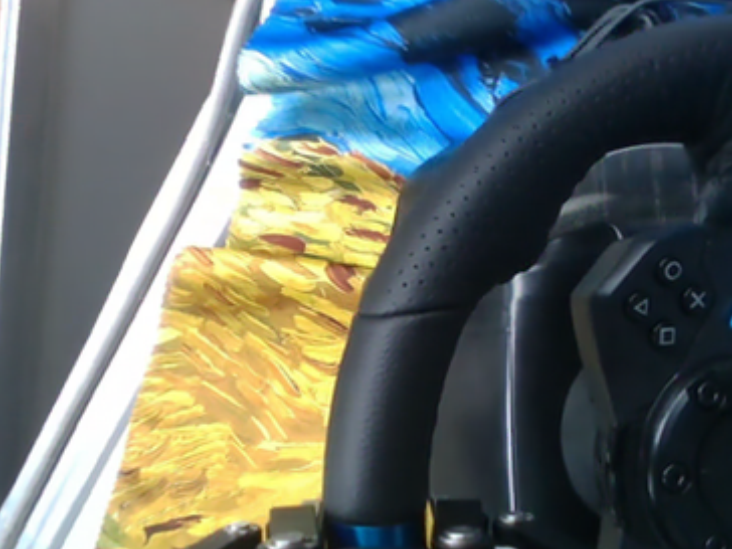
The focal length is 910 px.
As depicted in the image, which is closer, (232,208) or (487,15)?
(487,15)

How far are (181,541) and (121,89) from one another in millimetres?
460

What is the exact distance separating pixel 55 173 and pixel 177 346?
30.7 cm

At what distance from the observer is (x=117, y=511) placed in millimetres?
649

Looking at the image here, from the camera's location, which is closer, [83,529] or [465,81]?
[465,81]

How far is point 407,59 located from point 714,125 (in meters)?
0.316

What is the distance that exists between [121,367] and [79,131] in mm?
306

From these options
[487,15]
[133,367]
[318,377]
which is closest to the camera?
[487,15]

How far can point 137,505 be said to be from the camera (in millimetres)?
640

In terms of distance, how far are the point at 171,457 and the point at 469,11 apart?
353mm

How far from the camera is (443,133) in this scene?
51.5cm

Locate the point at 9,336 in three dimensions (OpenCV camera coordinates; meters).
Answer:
(-0.312, 0.055, 0.809)

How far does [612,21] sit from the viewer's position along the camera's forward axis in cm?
44.2

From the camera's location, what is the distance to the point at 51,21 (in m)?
0.830

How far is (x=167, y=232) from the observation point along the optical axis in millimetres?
613

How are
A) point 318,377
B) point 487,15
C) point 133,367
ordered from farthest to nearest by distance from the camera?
point 133,367 > point 318,377 > point 487,15

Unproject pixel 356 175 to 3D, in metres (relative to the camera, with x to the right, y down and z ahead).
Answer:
(-0.005, -0.058, 0.537)

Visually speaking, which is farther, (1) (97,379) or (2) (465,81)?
(1) (97,379)

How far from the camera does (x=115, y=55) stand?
881 millimetres

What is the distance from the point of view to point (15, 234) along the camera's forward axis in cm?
81.2

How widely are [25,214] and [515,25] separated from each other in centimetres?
51.2

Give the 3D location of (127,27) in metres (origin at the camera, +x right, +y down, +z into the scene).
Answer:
(-0.231, -0.240, 0.890)

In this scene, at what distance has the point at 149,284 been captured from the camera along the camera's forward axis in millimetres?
628
